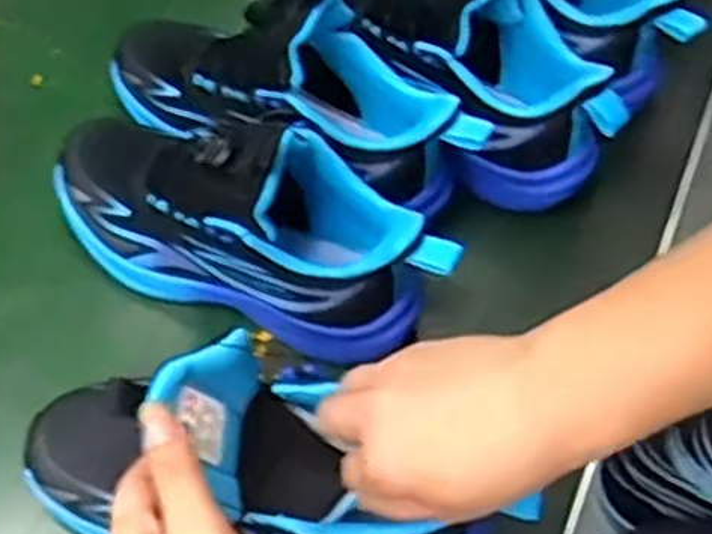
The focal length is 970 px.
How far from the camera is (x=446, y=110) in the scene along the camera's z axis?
522 millimetres

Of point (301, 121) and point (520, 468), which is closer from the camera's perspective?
point (520, 468)

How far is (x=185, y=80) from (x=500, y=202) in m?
0.208

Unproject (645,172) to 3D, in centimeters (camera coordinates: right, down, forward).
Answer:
(18.2, -6.1, 63.5)

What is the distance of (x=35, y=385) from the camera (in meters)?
0.543

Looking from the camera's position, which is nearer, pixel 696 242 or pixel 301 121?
pixel 696 242

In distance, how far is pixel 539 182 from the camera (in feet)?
1.943

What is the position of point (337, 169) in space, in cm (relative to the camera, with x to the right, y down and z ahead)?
(-1.0, -5.2, 51.7)

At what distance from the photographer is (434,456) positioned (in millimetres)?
367

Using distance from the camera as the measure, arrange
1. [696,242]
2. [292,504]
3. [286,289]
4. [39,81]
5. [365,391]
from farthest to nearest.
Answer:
[39,81] > [286,289] > [292,504] > [365,391] > [696,242]

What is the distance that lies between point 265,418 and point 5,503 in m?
0.163

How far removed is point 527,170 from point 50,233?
11.51 inches

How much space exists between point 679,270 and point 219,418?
19.8 centimetres

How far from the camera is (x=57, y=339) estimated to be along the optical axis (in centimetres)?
55.7

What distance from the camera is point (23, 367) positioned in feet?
1.796

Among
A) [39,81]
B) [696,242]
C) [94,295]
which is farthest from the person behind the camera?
[39,81]

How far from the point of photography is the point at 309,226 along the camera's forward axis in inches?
22.32

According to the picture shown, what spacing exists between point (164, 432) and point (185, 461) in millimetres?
14

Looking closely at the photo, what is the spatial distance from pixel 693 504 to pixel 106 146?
358 mm

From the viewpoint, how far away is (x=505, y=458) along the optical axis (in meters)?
0.364

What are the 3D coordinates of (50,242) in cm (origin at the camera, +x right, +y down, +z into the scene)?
(-18.8, -1.4, 57.9)

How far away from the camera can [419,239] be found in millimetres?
477

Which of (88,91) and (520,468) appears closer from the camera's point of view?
(520,468)
